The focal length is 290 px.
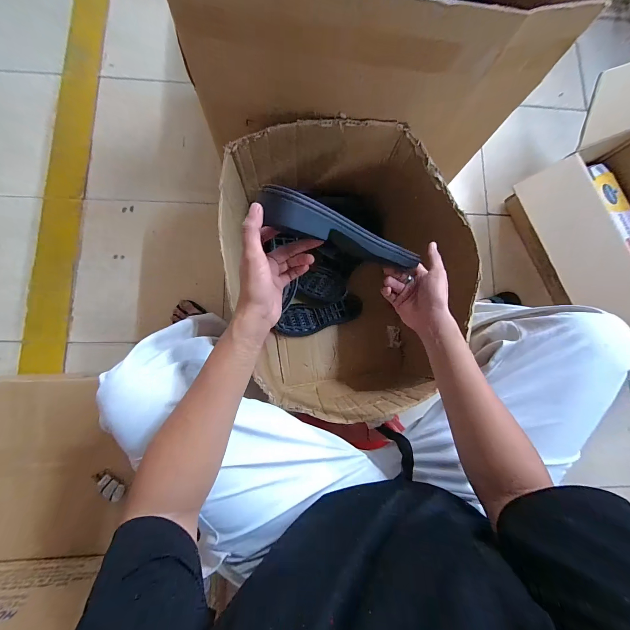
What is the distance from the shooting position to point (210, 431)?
11.76 inches

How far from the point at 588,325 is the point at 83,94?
1.249 meters

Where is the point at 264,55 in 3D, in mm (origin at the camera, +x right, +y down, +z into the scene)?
(-86, -440, 483)

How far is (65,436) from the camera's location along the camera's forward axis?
54.4 centimetres

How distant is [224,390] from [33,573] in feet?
1.646

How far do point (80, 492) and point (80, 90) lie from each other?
39.75 inches

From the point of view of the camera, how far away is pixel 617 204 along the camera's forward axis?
0.833m

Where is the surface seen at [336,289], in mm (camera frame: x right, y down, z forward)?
(58, -71, 782)

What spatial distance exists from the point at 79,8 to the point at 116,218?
0.599 m

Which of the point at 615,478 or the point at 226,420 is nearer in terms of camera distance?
the point at 226,420

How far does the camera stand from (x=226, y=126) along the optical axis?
544mm

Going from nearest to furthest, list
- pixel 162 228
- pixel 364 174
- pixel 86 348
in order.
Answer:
pixel 364 174 → pixel 86 348 → pixel 162 228

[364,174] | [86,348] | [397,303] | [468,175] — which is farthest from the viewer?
[468,175]

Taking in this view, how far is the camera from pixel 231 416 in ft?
1.035

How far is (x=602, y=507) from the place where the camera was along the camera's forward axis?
0.266m

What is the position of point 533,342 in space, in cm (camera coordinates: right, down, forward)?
(31.6, 4.0, 42.2)

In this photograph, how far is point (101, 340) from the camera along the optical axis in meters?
0.745

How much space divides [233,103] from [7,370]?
83.6 centimetres

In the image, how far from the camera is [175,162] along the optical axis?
0.828 metres

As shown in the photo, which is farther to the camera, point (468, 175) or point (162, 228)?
point (468, 175)

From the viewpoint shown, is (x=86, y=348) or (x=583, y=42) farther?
(x=583, y=42)

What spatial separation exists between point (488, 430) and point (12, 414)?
0.762 meters

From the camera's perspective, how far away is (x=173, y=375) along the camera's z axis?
34.6 centimetres
